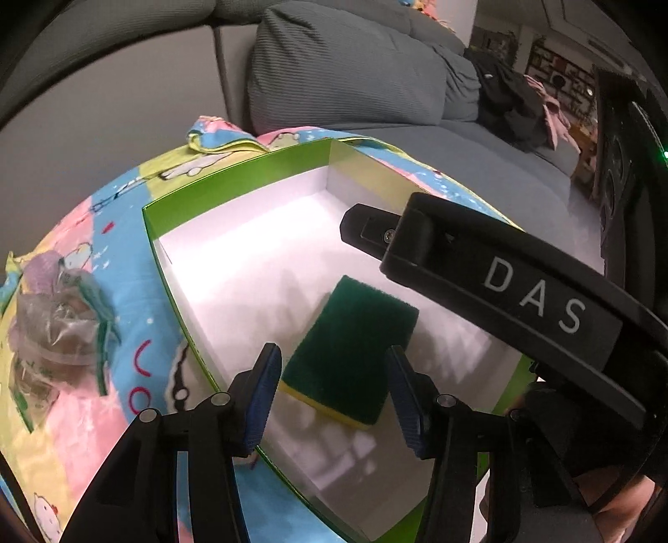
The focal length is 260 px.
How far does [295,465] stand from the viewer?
0.130m

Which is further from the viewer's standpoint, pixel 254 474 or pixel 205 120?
pixel 205 120

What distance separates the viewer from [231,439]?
0.201ft

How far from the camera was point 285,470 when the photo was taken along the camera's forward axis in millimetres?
127

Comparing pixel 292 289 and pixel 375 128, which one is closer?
pixel 292 289

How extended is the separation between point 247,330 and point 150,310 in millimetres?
97

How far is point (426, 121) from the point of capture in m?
0.646

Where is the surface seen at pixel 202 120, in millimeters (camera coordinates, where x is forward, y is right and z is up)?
(382, -253, 324)

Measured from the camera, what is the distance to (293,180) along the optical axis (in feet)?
0.838

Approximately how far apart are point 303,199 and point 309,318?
0.151 metres

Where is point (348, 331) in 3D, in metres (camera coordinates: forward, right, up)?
(0.162, 0.011, -0.030)

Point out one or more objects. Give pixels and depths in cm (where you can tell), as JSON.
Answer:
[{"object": "open green-walled box", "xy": [234, 184], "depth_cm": 21.3}, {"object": "green scouring sponge", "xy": [351, 347], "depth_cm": 15.6}, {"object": "crumpled clear plastic bag", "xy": [54, 326]}]

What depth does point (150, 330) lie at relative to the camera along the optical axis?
0.174 m

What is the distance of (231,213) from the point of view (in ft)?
0.764

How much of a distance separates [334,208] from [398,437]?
0.779 ft

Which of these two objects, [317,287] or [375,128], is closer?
[317,287]

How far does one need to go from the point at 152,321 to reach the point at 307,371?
0.143m

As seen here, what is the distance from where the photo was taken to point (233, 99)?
1.488 ft
